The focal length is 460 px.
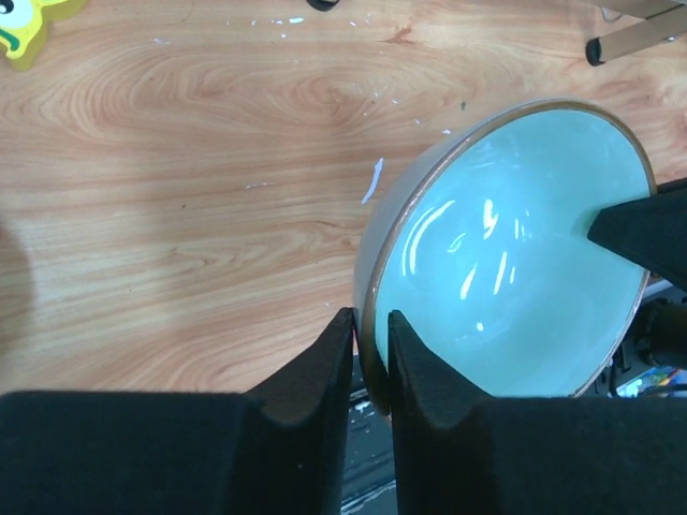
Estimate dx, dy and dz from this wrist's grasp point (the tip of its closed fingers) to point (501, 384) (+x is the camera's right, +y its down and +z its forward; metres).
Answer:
(0.052, 0.028, 0.023)

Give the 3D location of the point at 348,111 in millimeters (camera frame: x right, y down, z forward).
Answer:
(3, -93, 295)

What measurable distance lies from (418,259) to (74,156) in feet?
0.587

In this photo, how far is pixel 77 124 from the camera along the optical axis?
0.764ft

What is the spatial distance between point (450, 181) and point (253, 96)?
156mm

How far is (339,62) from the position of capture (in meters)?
0.291

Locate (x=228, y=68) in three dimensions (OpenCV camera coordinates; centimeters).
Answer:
(-6.4, -10.5, 26.2)

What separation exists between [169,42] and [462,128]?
199 millimetres

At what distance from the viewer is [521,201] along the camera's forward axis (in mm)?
169

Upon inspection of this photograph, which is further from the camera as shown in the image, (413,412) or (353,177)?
(353,177)

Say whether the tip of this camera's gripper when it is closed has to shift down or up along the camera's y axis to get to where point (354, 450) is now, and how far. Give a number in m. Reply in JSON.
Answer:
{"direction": "down", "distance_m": 0.109}

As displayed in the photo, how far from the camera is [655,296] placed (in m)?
0.443

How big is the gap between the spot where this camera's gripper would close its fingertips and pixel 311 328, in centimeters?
14.7

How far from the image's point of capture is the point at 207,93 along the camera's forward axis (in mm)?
258

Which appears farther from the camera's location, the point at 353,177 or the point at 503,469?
the point at 353,177

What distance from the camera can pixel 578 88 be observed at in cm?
38.8

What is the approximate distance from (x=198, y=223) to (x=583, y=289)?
0.195 m

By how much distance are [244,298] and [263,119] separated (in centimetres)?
10.5

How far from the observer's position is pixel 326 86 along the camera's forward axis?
0.288m

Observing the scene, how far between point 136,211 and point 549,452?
250 mm

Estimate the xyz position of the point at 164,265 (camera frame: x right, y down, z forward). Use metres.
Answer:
(-0.095, 0.004, 0.253)

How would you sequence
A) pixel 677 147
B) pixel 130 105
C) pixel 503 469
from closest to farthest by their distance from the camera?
pixel 503 469
pixel 130 105
pixel 677 147

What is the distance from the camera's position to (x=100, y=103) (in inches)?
9.32

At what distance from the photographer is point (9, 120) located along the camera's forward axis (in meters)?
0.221

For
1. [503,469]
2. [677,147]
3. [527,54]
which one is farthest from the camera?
[677,147]

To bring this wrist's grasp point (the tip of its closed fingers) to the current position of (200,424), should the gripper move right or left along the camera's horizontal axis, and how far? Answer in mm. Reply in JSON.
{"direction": "left", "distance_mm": 19}
